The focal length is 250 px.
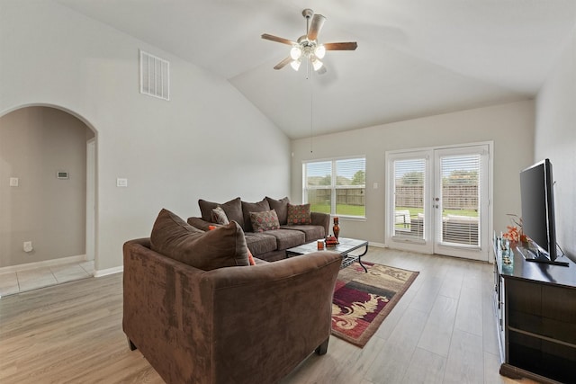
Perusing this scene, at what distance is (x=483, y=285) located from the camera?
2.95 meters

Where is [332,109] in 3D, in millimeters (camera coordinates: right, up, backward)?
(884, 1644, -4879)

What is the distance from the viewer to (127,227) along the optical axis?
353cm

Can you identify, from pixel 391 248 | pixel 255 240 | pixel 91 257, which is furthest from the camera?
pixel 391 248

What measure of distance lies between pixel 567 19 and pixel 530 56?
68 centimetres

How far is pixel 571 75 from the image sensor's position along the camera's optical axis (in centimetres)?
207

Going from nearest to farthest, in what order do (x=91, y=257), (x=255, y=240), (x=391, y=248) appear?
(x=255, y=240)
(x=91, y=257)
(x=391, y=248)

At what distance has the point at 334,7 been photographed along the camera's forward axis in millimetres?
2721

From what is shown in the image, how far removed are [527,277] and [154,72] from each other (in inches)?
190

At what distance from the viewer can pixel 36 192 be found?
359 centimetres

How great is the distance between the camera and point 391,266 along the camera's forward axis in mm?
3654

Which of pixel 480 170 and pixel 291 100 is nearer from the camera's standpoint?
pixel 480 170

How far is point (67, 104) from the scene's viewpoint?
3.02 m

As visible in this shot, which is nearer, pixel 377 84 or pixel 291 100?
pixel 377 84

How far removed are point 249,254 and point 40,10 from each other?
3775 mm

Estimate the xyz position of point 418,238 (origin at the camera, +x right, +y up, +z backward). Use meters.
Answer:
(2.40, -0.86, -4.50)

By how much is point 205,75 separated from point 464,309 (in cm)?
503

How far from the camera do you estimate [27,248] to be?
3512 millimetres

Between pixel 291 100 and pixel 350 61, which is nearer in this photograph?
pixel 350 61

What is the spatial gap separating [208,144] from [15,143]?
259cm

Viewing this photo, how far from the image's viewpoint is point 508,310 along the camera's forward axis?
159 centimetres

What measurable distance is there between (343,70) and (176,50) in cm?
265

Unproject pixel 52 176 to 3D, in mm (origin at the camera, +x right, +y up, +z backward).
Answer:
(-3568, 232, -3727)
